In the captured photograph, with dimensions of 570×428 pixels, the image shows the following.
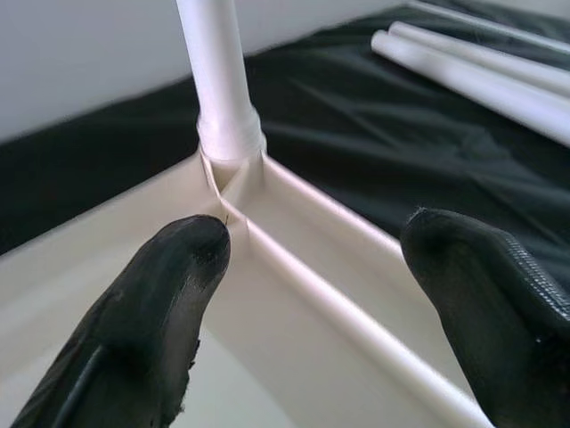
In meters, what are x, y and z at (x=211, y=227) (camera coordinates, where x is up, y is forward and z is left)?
(-0.003, 0.091, 0.019)

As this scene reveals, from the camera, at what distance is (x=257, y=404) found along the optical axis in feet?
0.673

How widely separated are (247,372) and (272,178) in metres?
0.139

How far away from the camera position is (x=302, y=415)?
0.663ft

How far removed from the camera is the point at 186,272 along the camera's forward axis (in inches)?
2.90

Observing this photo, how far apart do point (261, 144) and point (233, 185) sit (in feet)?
0.119

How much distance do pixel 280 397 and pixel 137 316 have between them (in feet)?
0.568

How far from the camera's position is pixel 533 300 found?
5.9cm

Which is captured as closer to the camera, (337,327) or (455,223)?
(455,223)

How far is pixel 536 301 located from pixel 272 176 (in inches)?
9.14

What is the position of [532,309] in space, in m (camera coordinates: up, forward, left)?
(-0.016, 0.059, -0.040)

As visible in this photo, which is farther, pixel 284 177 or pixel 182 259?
pixel 284 177

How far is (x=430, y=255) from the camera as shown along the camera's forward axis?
0.086 m

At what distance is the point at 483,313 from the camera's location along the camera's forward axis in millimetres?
69

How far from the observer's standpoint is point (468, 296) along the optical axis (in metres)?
0.073

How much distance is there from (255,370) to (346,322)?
0.062m

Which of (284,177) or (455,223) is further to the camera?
(284,177)

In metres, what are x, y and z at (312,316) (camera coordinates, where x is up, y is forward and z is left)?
(-0.067, 0.238, -0.017)

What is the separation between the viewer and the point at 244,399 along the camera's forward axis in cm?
20.7

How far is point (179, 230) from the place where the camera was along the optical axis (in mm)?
83
